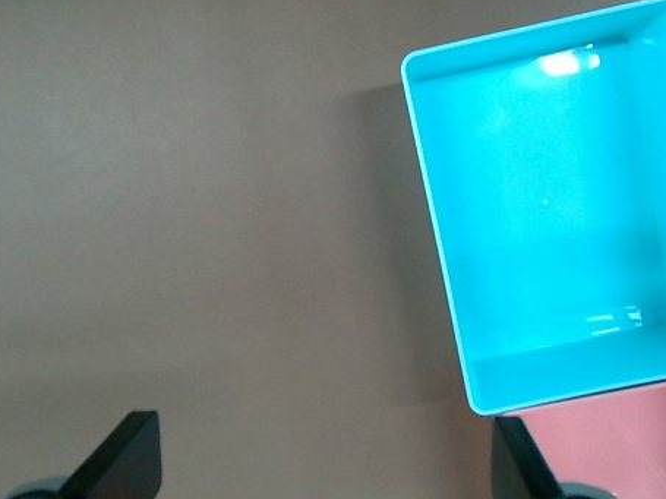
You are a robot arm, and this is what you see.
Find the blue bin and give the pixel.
<564, 221>
